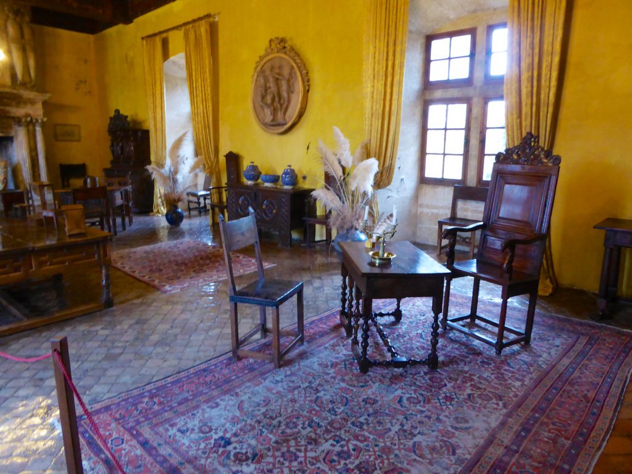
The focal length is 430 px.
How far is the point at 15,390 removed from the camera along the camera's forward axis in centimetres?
253

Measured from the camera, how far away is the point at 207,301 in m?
4.00

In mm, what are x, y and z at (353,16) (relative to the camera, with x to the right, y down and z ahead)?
(482, -2841, 5555)

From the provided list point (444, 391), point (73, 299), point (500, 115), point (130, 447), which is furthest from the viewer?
point (500, 115)

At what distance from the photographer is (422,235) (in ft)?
21.0

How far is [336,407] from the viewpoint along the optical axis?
238 centimetres

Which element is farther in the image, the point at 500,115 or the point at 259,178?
the point at 259,178

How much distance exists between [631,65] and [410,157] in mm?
2708

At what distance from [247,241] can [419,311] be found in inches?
67.6

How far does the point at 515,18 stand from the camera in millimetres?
4258

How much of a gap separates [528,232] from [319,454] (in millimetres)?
2278

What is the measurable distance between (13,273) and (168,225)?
457 centimetres

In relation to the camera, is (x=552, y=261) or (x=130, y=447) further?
(x=552, y=261)

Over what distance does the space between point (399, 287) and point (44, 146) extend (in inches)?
388

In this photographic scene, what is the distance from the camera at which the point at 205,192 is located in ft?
28.9

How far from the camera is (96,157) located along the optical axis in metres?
10.9

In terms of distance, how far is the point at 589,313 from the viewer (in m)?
3.74

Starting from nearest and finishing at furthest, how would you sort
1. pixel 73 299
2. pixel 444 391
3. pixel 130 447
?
pixel 130 447 < pixel 444 391 < pixel 73 299

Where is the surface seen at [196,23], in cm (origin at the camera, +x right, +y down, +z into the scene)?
(-209, -373, 753)

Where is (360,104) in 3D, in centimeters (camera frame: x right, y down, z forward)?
(58, -174, 566)

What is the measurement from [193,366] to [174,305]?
48.4 inches

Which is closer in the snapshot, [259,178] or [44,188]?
[44,188]

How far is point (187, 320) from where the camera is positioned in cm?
358
